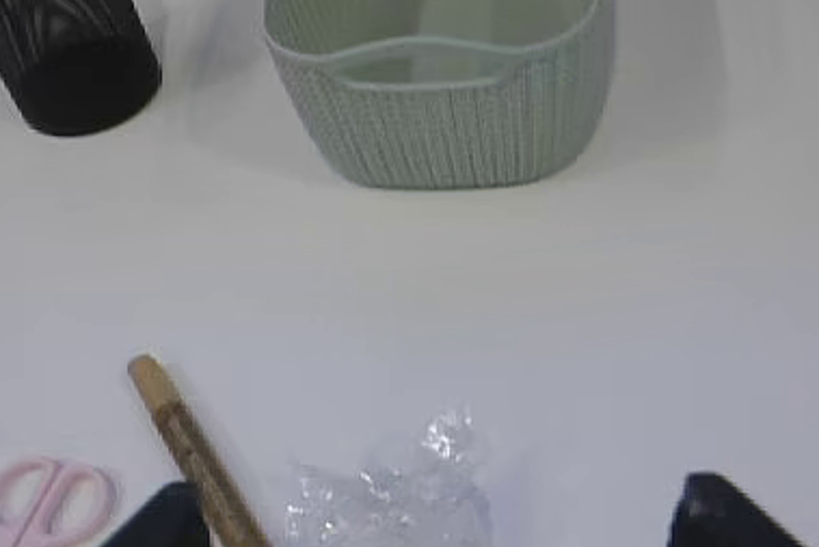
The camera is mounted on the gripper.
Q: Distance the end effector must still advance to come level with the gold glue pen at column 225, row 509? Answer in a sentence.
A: The axial distance from the jaws to the gold glue pen at column 225, row 509 is 23.1cm.
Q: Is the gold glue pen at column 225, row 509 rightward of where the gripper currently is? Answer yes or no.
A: No
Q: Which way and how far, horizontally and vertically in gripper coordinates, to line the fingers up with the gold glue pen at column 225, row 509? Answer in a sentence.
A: It's 7.4cm to the left and 16.8cm down in the gripper's frame.
